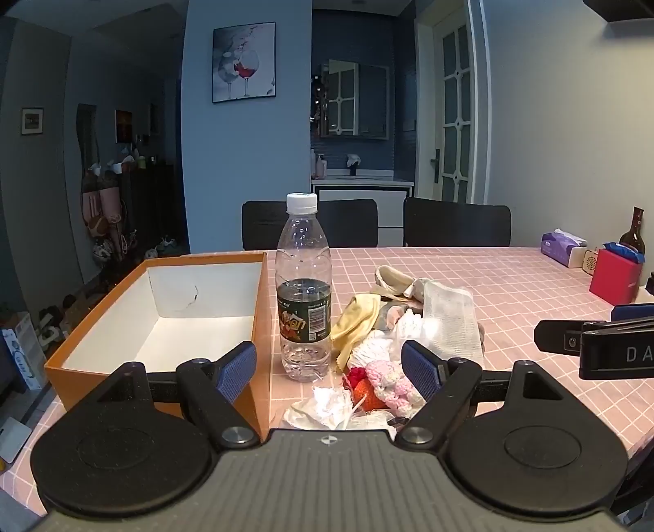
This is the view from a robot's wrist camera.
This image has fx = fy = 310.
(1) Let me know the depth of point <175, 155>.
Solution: Depth: 3.35 metres.
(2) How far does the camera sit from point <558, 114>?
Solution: 0.79 metres from the camera.
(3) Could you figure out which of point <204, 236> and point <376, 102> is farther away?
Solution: That would be point <376, 102>.
